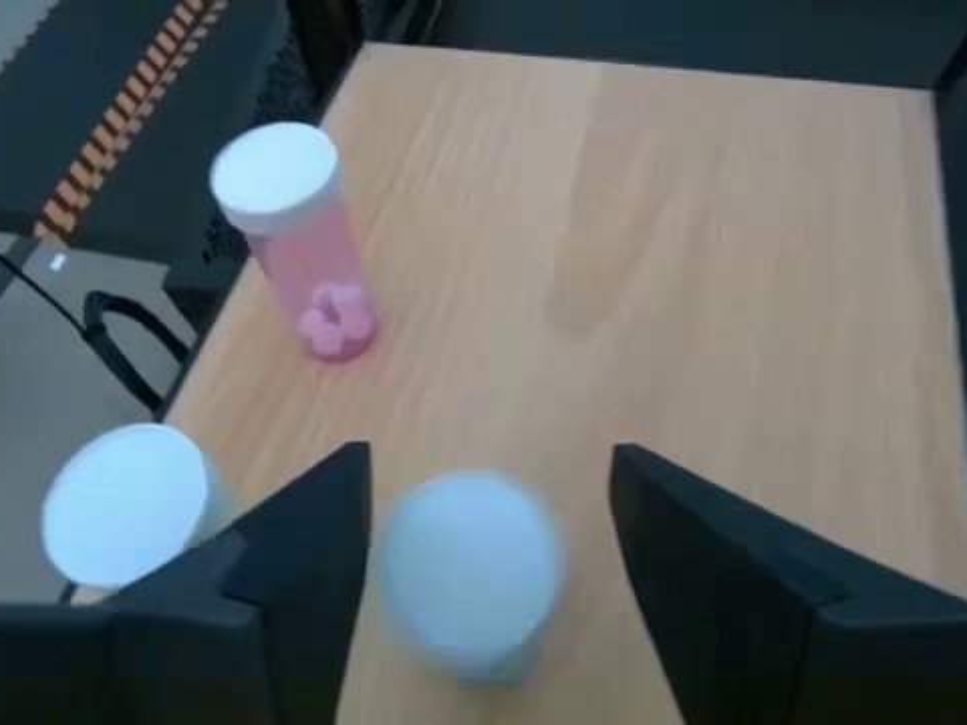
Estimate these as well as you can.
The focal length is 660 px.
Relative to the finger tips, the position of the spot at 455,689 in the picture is lower.
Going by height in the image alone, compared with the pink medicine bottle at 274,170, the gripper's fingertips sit lower.
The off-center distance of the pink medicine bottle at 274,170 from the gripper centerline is 4.2 cm to the left.
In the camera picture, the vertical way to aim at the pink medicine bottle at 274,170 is up.
